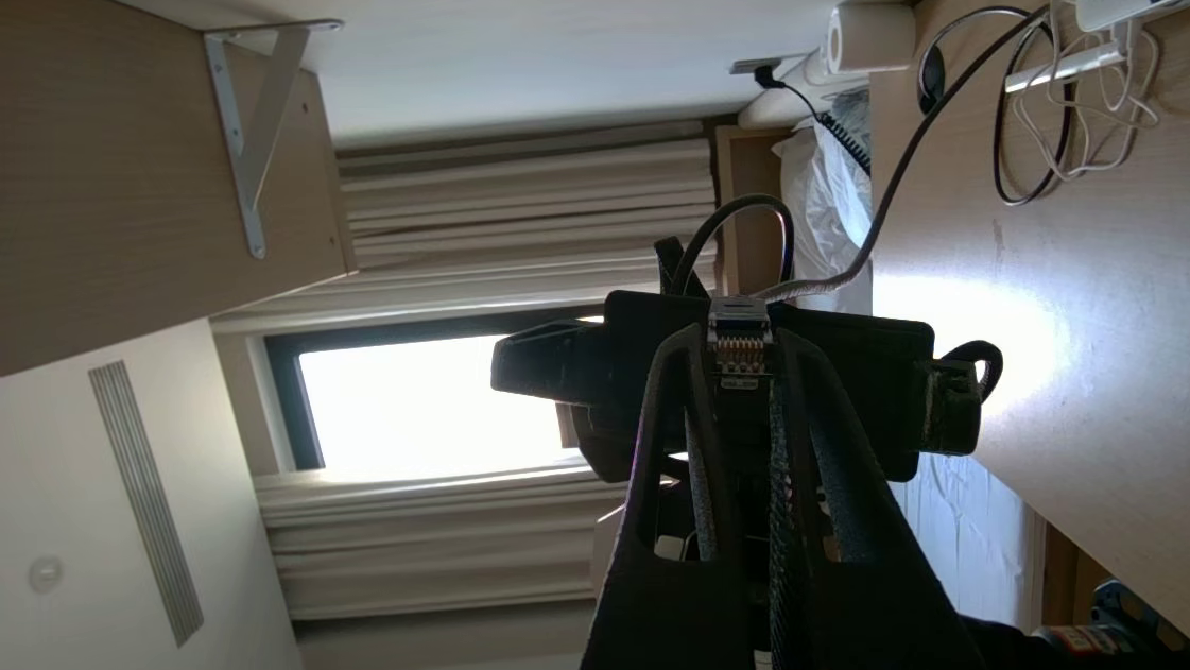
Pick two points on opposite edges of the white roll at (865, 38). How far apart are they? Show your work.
Physical span ≈ 11.1 cm
Opposite edges: (827, 38), (914, 38)
Apparent span = 914 − 827 = 87 px
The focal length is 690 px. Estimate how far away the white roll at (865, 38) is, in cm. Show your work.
Distance = focal length × physical span / apparent span = 690 × 11.1 / 87 = 88.0 cm
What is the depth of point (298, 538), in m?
2.81
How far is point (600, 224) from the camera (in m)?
2.15
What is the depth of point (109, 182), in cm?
57.6
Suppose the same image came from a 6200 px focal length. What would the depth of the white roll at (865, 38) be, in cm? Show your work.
Distance = focal length × physical span / apparent span = 6200 × 11.1 / 87 = 791.0 cm
